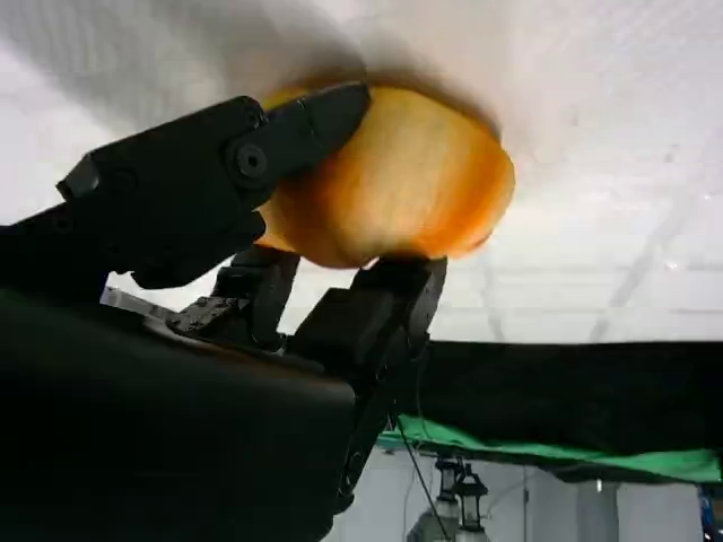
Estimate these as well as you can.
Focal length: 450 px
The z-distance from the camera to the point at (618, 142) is 15 centimetres.
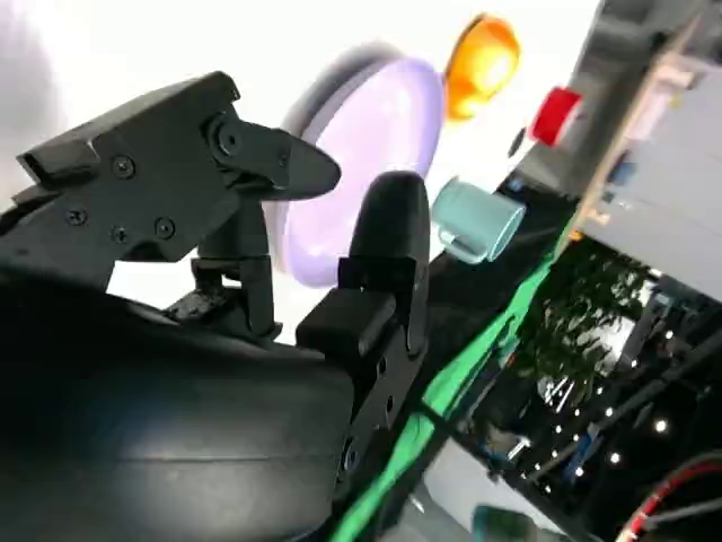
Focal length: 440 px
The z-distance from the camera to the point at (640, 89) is 168 centimetres.
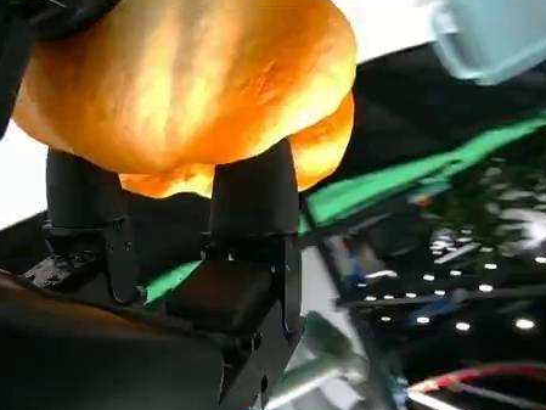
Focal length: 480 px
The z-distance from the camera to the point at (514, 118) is 96 centimetres.
